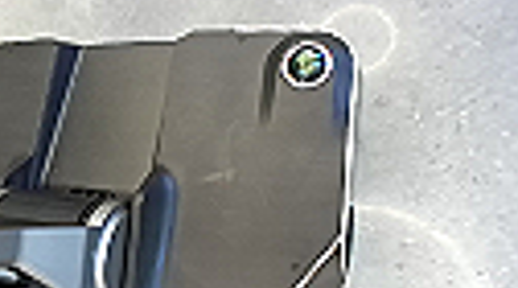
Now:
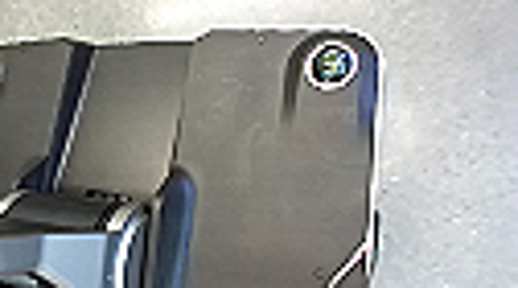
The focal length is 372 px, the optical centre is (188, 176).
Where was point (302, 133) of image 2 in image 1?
[279, 131]
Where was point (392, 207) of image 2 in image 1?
[373, 203]
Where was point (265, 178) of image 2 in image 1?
[244, 175]
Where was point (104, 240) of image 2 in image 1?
[84, 236]
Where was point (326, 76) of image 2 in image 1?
[302, 75]
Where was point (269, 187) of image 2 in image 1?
[247, 183]
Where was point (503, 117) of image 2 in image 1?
[479, 114]
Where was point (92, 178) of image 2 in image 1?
[77, 176]
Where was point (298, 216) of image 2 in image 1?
[275, 211]
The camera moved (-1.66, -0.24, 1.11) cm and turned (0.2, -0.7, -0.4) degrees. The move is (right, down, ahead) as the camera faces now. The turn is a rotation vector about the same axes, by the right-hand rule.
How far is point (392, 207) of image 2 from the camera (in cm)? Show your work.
Match in image 1: (373, 203)
Lens distortion: small
With the camera's turn undone = (373, 203) rotated by (-0.2, 0.7, 0.4) degrees = (379, 206)
Disparity in x = 379 - 392 = -13 px
Pixels from centre = 379 - 188 = 191 px
Depth = (focal length * move right - pixels from centre * move ahead) / disparity = (372 * (-1.66) - 191 * 1.11) / (-13) = (-617.52 - 212.01) / (-13) = -829.53 / (-13) = 63.8 cm
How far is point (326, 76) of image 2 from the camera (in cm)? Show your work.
Match in image 1: (302, 75)
Lens distortion: small
With the camera's turn undone = (302, 75) rotated by (-0.2, 0.7, 0.4) degrees = (308, 77)
Disparity in x = 308 - 326 = -18 px
Pixels from centre = 308 - 188 = 120 px
Depth = (focal length * move right - pixels from centre * move ahead) / disparity = (372 * (-1.66) - 120 * 1.11) / (-18) = (-617.52 - 133.2) / (-18) = -750.72 / (-18) = 41.7 cm
